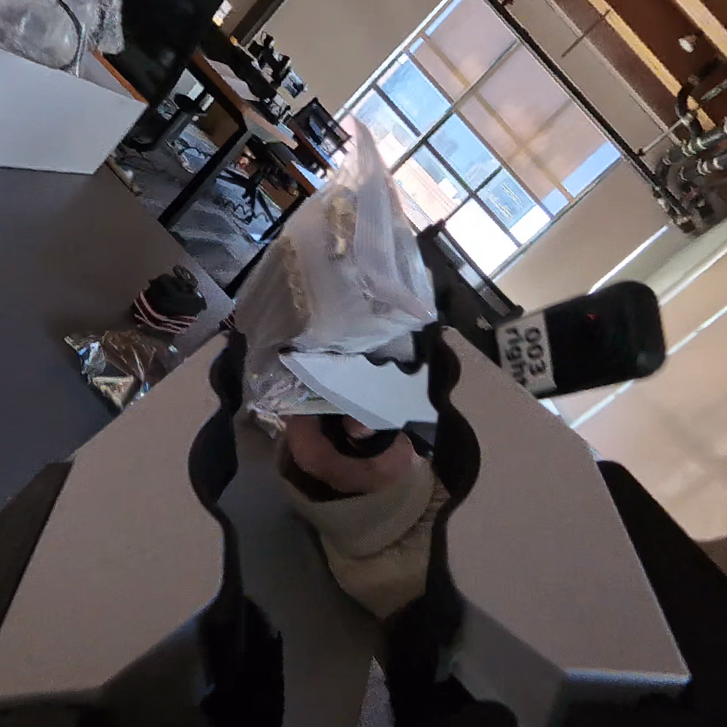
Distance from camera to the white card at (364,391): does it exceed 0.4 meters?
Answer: nope
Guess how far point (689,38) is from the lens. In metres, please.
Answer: 4.76 meters
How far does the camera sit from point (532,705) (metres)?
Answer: 0.06 meters
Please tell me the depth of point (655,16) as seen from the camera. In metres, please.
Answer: 4.98 meters
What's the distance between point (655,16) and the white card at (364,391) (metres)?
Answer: 5.95 meters
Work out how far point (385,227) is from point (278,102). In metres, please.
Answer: 2.97 meters
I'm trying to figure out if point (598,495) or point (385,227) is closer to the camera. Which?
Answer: point (598,495)
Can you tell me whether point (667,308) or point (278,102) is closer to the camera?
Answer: point (278,102)
